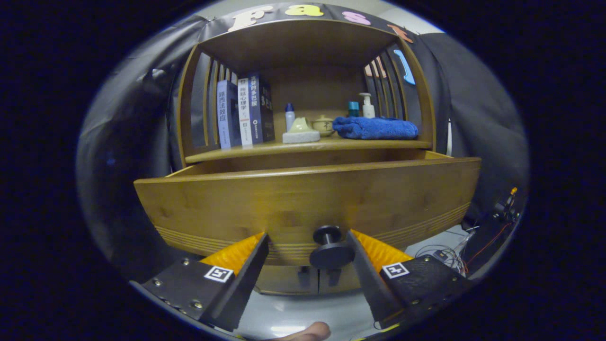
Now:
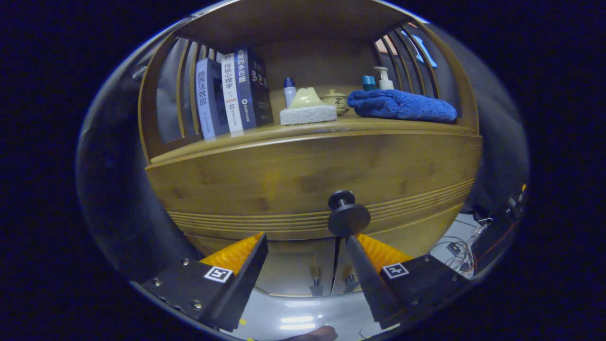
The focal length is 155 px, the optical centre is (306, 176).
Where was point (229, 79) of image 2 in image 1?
[243, 101]
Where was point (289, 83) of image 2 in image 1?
[289, 108]
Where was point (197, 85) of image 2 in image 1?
[218, 104]
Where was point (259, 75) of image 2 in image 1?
[266, 99]
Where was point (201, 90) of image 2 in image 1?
[222, 108]
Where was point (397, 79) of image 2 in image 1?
[378, 103]
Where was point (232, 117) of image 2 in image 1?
[244, 133]
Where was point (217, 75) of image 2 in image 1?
[233, 96]
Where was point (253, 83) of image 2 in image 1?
[262, 107]
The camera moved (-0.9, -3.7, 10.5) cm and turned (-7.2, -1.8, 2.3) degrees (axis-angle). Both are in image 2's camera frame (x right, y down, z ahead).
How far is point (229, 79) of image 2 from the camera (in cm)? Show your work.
Match in image 1: (243, 101)
Lens distortion: too large to triangulate
Estimated depth: about 25.3 cm
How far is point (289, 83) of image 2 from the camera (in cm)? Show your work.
Match in image 1: (289, 108)
Lens distortion: too large to triangulate
Estimated depth: about 32.6 cm
